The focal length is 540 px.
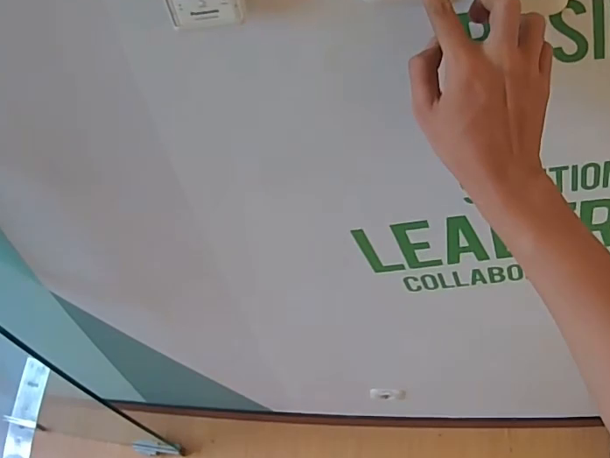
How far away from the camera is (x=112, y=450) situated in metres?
1.59

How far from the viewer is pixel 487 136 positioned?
1.211 ft

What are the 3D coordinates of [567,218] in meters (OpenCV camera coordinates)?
(0.188, -0.012, 0.357)

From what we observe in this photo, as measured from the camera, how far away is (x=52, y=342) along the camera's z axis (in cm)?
93.3

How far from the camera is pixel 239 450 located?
154.5cm

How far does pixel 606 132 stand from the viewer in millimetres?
503

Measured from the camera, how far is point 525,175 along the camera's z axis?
1.198 feet

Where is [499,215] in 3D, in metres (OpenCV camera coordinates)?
(0.143, -0.012, 0.381)

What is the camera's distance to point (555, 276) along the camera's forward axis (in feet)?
1.18

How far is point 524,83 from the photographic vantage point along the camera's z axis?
366mm

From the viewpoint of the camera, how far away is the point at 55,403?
5.619 feet
